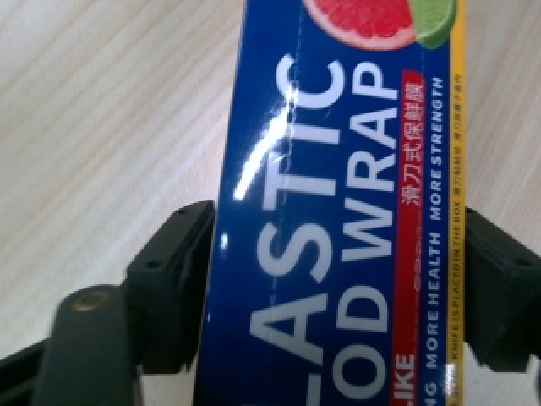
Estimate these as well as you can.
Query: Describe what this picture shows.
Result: A black gripper holds a blue box of plastic food wrap with white lettering, a red stripe and a yellow edge over a light wood-grain surface.
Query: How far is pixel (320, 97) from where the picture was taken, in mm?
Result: 71 mm
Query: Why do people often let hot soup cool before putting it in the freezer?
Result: Letting it cool first keeps it from warming up and partly thawing the other food in the freezer.
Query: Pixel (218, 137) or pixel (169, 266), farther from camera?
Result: Pixel (218, 137)
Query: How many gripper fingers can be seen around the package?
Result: Two gripper fingers can be seen, one on each side.
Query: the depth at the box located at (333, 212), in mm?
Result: 68 mm
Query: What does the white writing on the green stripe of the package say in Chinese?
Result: The stripe with white Chinese writing is red, not green, and the writing says 滑刀式保鲜膜.
